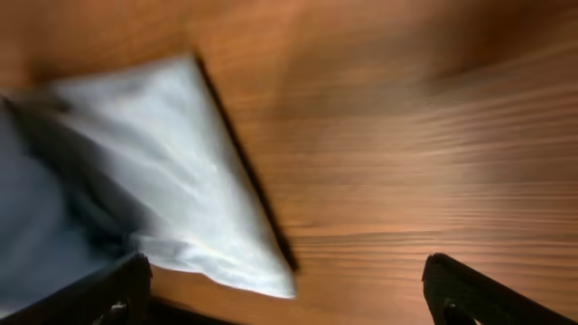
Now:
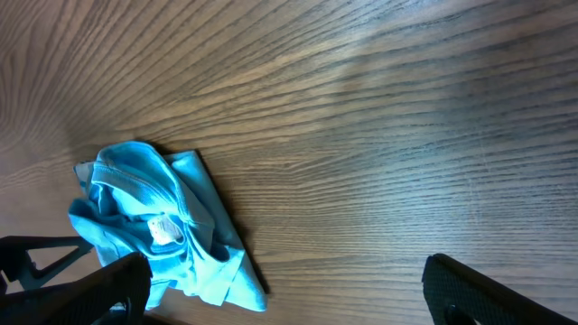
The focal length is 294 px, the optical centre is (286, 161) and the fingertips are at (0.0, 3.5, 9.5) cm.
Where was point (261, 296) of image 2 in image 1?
[290, 279]
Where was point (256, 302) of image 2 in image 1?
[284, 287]
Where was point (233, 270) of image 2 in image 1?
[250, 250]
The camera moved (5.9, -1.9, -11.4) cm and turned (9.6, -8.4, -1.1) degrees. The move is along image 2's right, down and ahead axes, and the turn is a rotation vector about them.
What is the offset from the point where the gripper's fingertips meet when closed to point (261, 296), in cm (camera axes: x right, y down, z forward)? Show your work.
In image 1: (290, 279)
Lens distortion: small
Corrected for the turn = (290, 279) rotated by (-9.6, 8.4, 1.1) degrees = (333, 344)
Shift in x = 333 − 261 = 72 px
Pixels from centre = 333 − 286 = 47 px
Depth = (focal length × move right − pixels from centre × move ahead) ÷ shift = (294 × 5.9 − 47 × (-11.4)) ÷ 72 = (1734.6 − (-535.8)) ÷ 72 = 2270.4 ÷ 72 = 31.5 cm
Right of the camera = (x − centre x) × depth ÷ focal length = (261 − 286) × 31.5 ÷ 294 = -2.7 cm
Down from the camera = (y − centre y) × depth ÷ focal length = (296 − 161) × 31.5 ÷ 294 = 14.5 cm
From the fingertips = (right, down, depth) − fingertips = (-2.7, 14.5, 31.5) − (0.0, 3.5, 9.5) = (-2.7, 11.0, 22.0) cm
Between the fingers? no
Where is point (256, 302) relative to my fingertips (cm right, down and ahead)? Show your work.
In image 1: (284, 287)
Lens distortion: small
Corrected for the turn = (284, 287) rotated by (-9.6, 8.4, 1.1) degrees = (326, 353)
Shift in x = 326 − 256 = 70 px
Pixels from centre = 326 − 286 = 40 px
Depth = (focal length × move right − pixels from centre × move ahead) ÷ shift = (294 × 5.9 − 40 × (-11.4)) ÷ 70 = (1734.6 − (-456)) ÷ 70 = 2190.6 ÷ 70 = 31.3 cm
Right of the camera ≈ -3.2 cm
Down from the camera ≈ 15.2 cm
From the fingertips = (right, down, depth) − fingertips = (-3.2, 15.2, 31.3) − (0.0, 3.5, 9.5) = (-3.2, 11.7, 21.8) cm
Between the fingers? no
